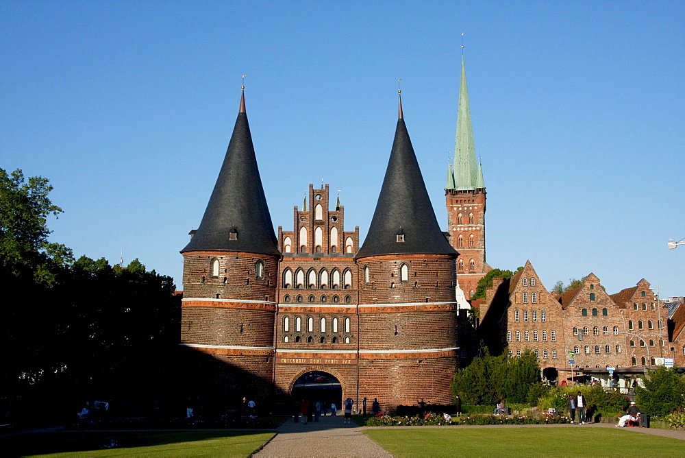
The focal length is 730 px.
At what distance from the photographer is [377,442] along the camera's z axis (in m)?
26.1

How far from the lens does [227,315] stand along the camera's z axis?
4066 cm

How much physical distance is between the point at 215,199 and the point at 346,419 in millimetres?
14827

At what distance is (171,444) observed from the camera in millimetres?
25547

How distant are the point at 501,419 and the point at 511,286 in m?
34.6

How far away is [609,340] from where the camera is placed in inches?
2564

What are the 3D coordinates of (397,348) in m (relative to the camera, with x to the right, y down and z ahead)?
(3.05, 6.62, 40.62)

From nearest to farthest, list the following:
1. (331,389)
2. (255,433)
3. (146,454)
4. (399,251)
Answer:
(146,454)
(255,433)
(399,251)
(331,389)

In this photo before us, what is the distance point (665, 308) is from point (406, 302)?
39.1 metres

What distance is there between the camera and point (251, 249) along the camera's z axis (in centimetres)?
4128

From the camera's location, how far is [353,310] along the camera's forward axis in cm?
4262

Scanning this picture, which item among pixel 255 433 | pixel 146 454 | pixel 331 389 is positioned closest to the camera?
pixel 146 454

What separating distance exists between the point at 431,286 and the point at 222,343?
12009mm

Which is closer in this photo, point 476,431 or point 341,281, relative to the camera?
point 476,431

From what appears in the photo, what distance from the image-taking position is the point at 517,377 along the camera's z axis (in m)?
39.5

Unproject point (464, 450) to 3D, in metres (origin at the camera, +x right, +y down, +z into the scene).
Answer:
(3.80, 6.92, 22.91)

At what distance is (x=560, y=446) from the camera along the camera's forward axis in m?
24.0

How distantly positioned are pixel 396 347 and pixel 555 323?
94.3 feet

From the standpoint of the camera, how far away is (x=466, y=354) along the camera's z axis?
63062 millimetres

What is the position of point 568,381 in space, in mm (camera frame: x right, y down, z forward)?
(19319, 13006, 62594)

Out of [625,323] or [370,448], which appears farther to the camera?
[625,323]

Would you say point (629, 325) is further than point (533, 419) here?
Yes

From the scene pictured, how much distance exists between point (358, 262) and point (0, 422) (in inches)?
804
